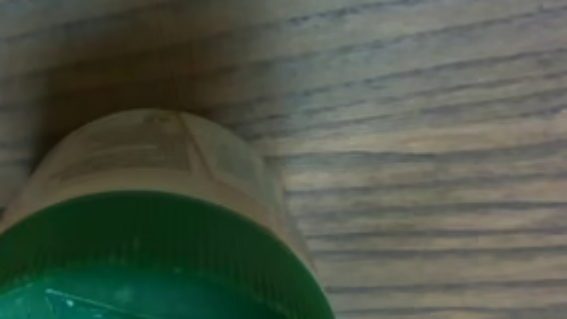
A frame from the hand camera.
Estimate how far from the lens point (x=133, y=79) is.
15.2 centimetres
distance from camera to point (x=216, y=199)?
9.5 centimetres
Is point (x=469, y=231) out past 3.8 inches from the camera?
Yes
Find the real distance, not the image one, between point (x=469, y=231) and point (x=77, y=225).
12.0 centimetres
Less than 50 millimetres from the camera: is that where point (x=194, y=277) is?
No
